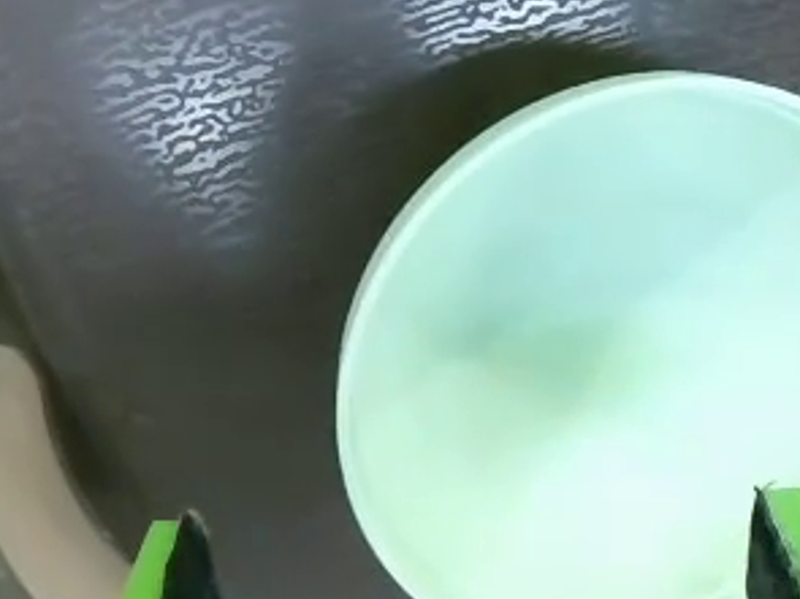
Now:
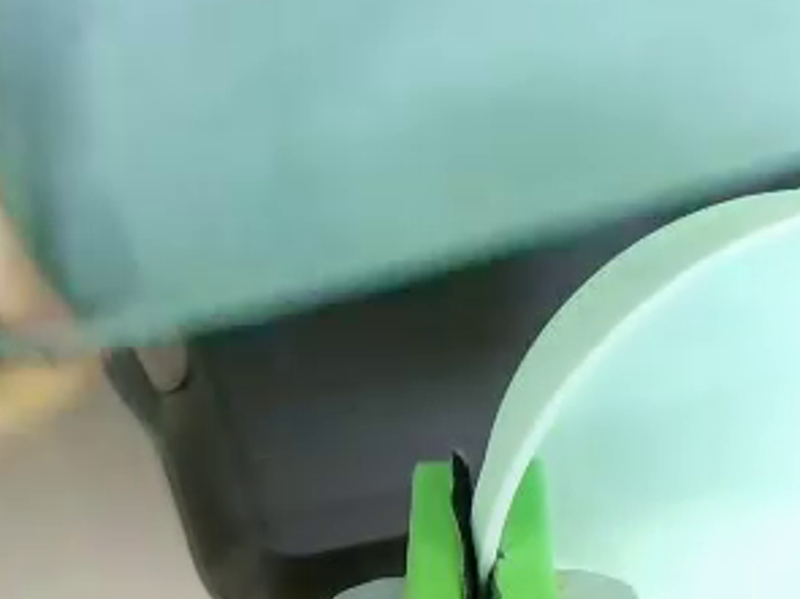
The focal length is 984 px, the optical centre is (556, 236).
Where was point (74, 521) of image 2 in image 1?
out of view
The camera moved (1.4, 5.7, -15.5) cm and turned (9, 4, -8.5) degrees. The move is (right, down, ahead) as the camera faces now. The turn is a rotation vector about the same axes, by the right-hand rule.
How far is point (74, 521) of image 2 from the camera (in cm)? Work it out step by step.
Match in image 1: out of view, so can't triangulate
Depth ≈ 34.8 cm
